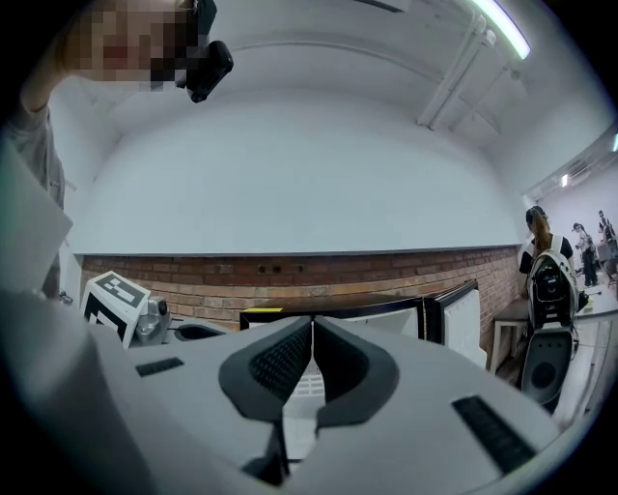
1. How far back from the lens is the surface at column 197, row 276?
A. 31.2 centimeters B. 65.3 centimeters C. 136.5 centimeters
B. 65.3 centimeters
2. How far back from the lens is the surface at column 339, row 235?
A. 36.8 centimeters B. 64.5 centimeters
B. 64.5 centimeters
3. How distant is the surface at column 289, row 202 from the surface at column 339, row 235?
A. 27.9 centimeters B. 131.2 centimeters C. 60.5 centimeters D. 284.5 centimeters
A. 27.9 centimeters
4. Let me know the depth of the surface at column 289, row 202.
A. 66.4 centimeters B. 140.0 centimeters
A. 66.4 centimeters
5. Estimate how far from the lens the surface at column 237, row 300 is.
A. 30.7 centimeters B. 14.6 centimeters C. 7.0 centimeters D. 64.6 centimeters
D. 64.6 centimeters
